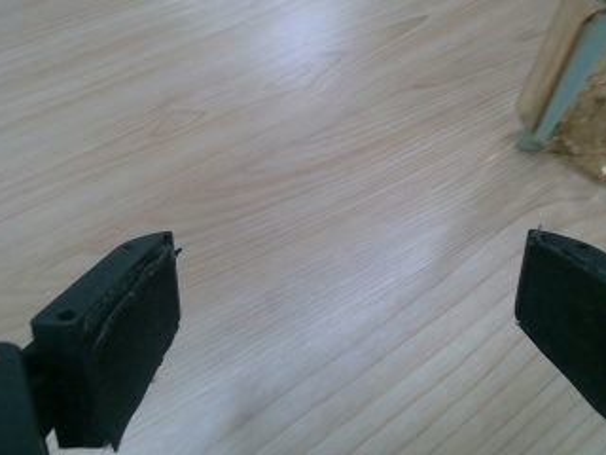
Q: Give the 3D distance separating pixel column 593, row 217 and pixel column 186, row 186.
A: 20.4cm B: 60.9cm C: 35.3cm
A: A
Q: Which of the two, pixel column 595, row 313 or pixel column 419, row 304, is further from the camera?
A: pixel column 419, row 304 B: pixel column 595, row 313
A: A
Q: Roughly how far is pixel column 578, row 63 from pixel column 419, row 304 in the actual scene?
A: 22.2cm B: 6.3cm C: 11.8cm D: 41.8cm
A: C
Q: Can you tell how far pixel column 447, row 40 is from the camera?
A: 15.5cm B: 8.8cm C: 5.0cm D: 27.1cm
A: D
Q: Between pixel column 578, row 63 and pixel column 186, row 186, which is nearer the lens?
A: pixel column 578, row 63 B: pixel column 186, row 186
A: A
